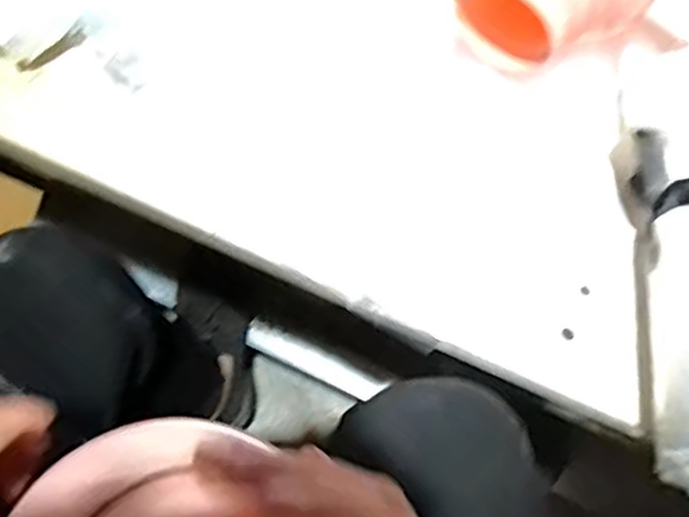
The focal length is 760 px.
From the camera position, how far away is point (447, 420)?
1.405 feet

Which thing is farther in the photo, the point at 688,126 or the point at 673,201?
the point at 688,126

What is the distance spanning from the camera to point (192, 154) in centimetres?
55.9

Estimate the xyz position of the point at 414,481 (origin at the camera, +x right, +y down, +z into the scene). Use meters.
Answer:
(0.037, 0.120, 0.412)

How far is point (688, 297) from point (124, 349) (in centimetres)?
34.6

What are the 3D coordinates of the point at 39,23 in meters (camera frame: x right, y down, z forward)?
(-0.205, -0.158, 0.502)

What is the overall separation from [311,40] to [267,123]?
67mm

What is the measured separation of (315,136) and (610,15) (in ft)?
0.695

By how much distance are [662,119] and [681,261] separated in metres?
0.108

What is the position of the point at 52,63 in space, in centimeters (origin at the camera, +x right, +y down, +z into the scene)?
(-20.7, -13.8, 52.9)

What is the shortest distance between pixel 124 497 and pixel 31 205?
0.430m

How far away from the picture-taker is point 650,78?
51.0cm

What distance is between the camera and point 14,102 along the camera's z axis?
0.537m

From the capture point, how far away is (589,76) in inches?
20.46

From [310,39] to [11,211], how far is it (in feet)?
0.905

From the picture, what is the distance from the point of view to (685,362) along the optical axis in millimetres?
433

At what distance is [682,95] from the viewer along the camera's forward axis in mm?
505

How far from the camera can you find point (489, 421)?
1.424 feet

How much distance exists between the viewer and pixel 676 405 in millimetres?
430
